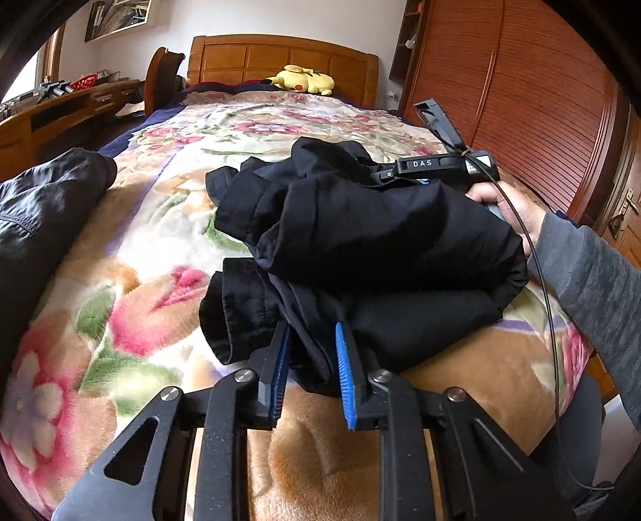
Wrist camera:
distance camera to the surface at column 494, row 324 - 16.5 cm
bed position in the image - column 168, row 249
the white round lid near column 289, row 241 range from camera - No white round lid visible
